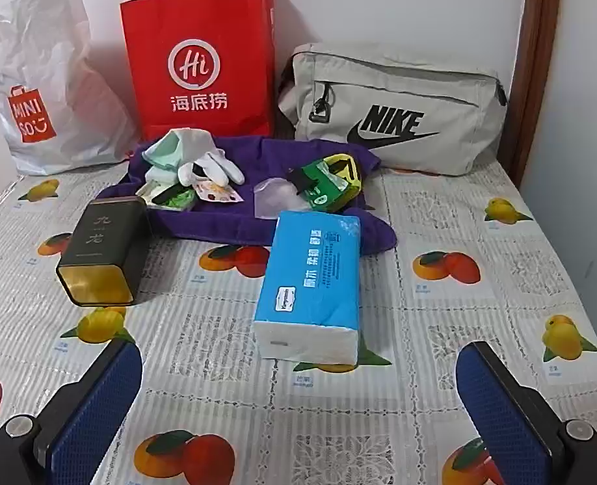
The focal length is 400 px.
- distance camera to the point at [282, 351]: 346 millimetres
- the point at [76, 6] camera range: 470 millimetres
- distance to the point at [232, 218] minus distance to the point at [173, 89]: -135 millimetres
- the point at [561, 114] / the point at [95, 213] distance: 773 millimetres
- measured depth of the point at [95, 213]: 427 millimetres
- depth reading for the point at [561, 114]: 599 millimetres
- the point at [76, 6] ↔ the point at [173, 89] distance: 222 millimetres
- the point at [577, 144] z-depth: 562 millimetres
